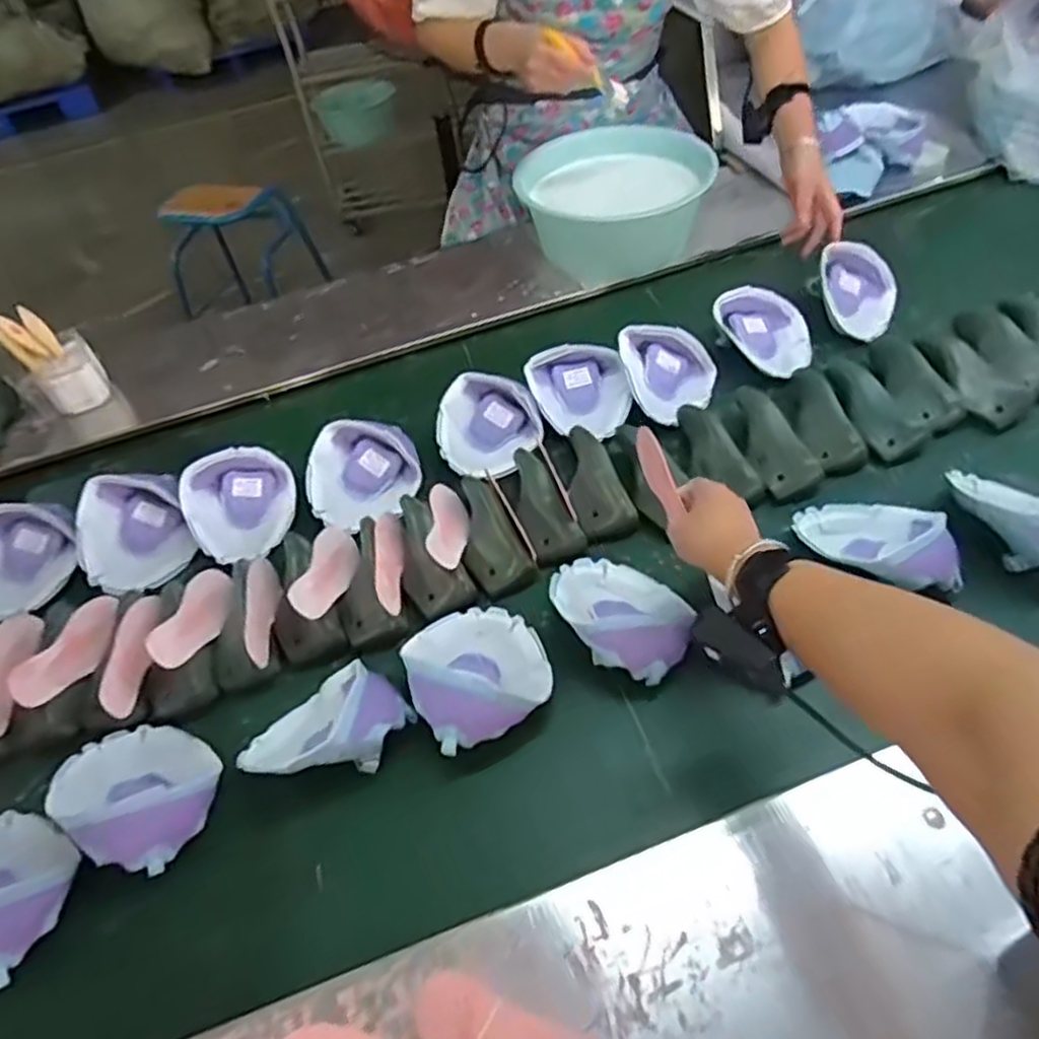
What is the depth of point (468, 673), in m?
0.663
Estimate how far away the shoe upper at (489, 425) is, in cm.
92.2
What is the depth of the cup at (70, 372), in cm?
106.9
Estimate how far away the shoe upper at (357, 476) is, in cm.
89.8
